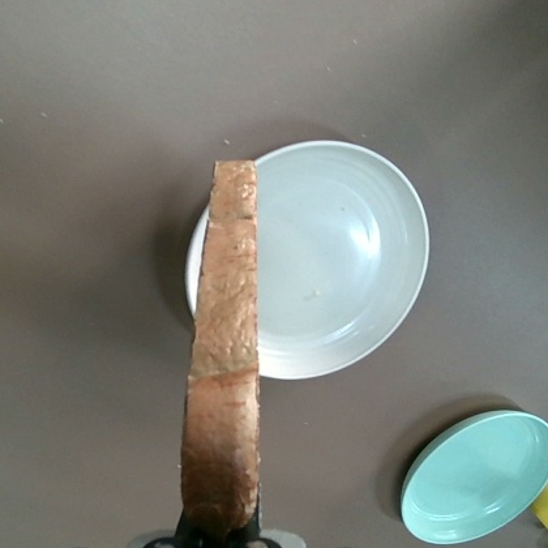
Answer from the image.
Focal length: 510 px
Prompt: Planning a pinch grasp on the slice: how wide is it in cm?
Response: It measures about 1.6 cm.

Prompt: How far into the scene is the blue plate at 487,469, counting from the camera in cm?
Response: About 61.0 cm from the camera.

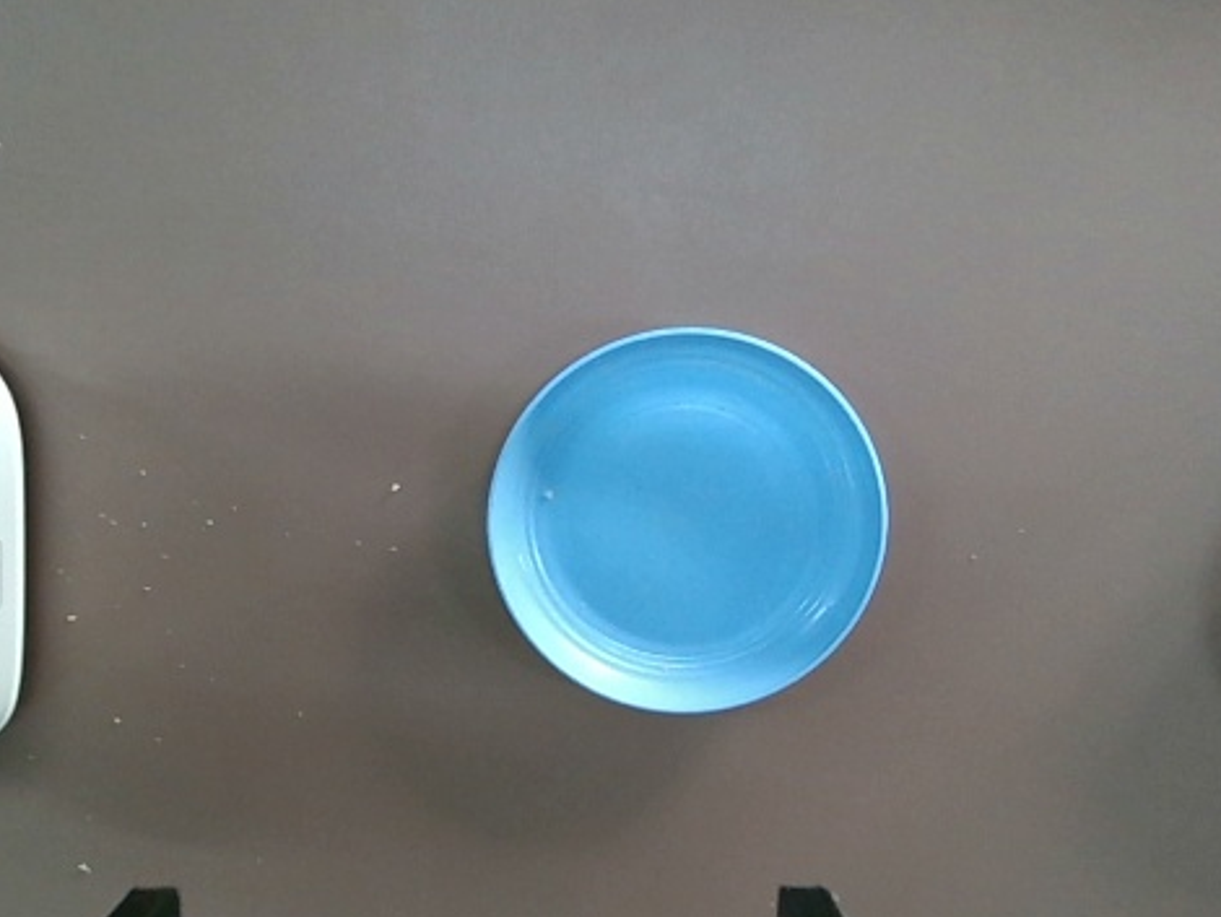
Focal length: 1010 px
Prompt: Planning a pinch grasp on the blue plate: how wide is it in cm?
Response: It measures about 19.7 cm.

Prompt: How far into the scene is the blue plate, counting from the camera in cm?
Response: About 52.0 cm from the camera.

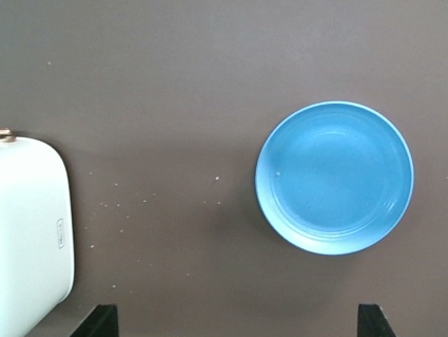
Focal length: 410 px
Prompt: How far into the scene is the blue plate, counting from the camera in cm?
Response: About 53.0 cm from the camera.

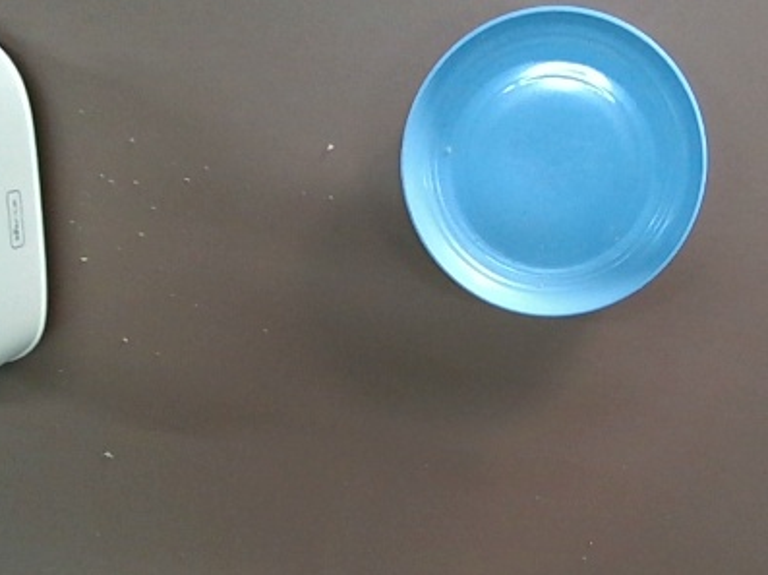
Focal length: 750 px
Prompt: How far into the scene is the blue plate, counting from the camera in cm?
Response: About 50.4 cm from the camera.

